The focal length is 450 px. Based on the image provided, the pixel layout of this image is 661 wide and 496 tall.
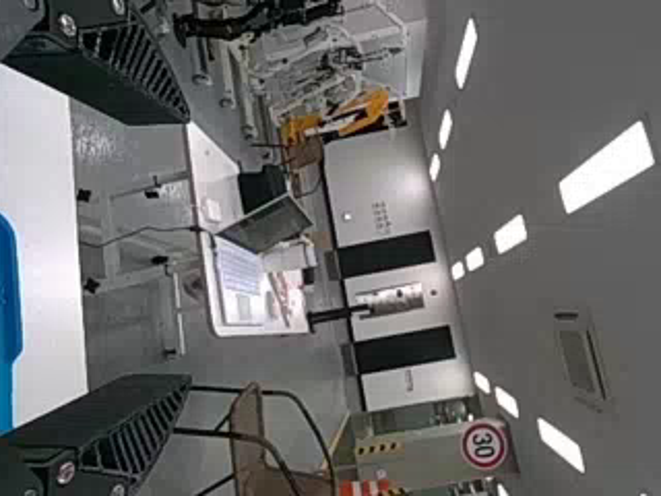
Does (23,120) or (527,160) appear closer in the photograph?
(23,120)

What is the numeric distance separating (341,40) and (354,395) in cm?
704.7

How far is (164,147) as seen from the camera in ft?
8.832

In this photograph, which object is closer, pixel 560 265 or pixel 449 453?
pixel 560 265

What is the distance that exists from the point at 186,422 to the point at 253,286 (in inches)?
49.44

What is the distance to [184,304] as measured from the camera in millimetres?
2499

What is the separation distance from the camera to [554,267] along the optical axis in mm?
4110

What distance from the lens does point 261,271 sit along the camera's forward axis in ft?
5.234

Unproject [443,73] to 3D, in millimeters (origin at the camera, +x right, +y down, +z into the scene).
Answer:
(1767, -2745, 6927)

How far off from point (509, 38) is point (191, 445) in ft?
13.950

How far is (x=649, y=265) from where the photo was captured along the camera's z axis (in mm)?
2624

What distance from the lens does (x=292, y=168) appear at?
472.5 centimetres

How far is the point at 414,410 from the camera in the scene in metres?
9.481

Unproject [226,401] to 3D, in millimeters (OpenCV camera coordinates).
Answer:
(-659, 976, 2879)

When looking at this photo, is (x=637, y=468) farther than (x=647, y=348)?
Yes

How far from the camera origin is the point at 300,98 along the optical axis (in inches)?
216.38

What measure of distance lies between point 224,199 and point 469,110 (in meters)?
5.312

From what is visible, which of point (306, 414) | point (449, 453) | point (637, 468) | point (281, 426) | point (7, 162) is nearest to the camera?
point (7, 162)

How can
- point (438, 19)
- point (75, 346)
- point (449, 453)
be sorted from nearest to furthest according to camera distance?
1. point (75, 346)
2. point (438, 19)
3. point (449, 453)

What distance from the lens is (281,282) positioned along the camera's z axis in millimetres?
1811

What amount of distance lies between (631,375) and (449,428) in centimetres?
515.2

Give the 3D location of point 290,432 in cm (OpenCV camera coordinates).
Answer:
(-40.9, 189.3, 461.6)

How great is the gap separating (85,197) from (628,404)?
12.136 feet
